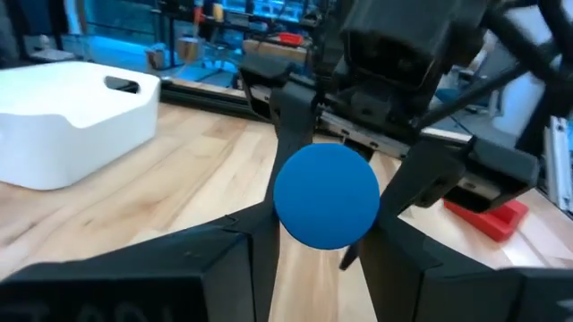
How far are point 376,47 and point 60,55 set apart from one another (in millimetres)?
4022

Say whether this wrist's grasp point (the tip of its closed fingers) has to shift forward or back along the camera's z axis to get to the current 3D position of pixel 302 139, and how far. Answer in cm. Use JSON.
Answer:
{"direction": "forward", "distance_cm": 6.4}

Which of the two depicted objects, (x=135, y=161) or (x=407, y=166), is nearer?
(x=407, y=166)

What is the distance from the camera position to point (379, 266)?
8.2 centimetres

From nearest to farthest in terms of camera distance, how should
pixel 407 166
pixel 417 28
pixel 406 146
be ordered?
1. pixel 417 28
2. pixel 407 166
3. pixel 406 146

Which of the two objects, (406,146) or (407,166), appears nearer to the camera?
(407,166)

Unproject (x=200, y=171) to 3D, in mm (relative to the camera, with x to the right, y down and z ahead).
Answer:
(-110, 9, 356)

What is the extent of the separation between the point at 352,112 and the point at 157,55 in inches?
167.91

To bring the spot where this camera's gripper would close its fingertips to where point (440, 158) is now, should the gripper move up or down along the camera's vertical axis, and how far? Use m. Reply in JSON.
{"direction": "up", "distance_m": 0.022}

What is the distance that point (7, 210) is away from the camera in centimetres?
24.7

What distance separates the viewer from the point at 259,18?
338.1 cm

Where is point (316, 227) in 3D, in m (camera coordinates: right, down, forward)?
(0.008, 0.018, 0.083)

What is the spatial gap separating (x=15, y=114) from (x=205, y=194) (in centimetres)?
17.2

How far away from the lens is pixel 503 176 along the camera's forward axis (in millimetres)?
145

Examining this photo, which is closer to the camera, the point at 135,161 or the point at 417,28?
the point at 417,28

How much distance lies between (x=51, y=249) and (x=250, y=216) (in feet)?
0.728

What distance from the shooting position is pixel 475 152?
148mm

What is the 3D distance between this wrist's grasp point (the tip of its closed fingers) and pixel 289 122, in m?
0.080

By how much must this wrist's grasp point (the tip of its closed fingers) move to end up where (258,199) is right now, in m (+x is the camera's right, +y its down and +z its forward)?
(-0.045, 0.020, 0.211)

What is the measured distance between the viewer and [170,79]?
0.677 meters

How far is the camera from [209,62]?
3.751 metres

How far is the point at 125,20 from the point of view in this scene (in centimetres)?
390.6

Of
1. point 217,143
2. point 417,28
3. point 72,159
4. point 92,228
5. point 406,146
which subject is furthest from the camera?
point 217,143

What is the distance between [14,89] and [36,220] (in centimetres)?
18.2

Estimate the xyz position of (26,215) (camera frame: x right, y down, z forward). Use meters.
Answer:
(-0.226, 0.044, 0.246)

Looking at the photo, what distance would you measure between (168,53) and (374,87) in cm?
431.4

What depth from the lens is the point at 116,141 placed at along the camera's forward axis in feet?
1.108
